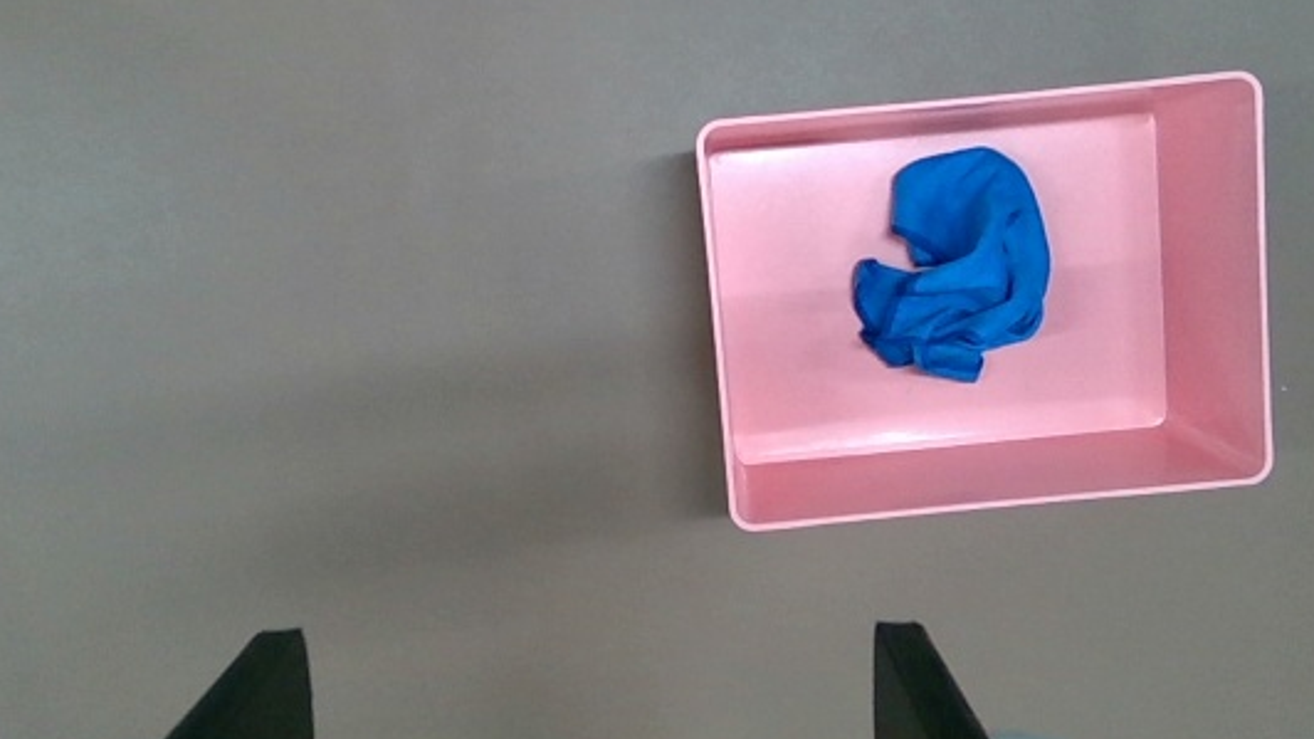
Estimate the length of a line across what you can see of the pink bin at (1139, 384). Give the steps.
True span ≈ 33.0 cm
Opposite edges: (715, 327), (1264, 276)
Apparent span = √((1264 − 715)² + (327 − 276)²) = 551 px
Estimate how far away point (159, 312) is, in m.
0.656
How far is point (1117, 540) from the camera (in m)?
0.661
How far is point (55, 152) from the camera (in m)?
0.645
